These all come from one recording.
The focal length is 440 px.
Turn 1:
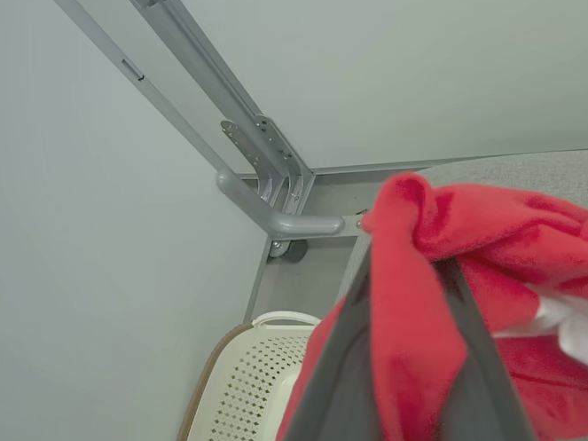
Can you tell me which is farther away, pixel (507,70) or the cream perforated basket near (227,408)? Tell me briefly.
The cream perforated basket near (227,408) is more distant.
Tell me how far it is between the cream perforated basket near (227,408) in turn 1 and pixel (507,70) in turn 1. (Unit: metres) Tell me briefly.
Approximately 0.613 meters.
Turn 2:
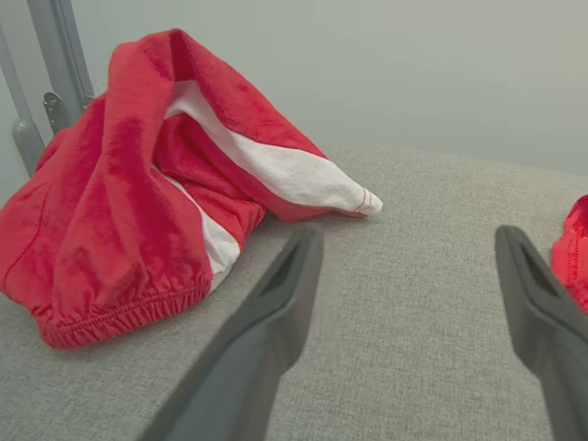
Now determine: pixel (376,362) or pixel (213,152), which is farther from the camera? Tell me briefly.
The more distant is pixel (213,152).
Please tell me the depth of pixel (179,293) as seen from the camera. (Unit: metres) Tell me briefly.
Roughly 0.240 meters.
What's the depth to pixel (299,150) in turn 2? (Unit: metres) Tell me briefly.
Pixel (299,150) in turn 2 sits about 0.274 meters away.
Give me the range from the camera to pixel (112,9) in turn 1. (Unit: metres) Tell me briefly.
0.653 meters from the camera.
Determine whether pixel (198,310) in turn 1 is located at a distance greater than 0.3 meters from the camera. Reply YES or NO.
YES.
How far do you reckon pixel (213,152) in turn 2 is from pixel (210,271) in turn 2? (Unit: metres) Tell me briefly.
Roughly 0.069 meters in a straight line.
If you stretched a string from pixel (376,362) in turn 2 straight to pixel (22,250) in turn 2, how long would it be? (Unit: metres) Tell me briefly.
It's about 0.187 meters.
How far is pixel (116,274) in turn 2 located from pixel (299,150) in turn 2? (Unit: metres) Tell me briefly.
Close to 0.120 meters.
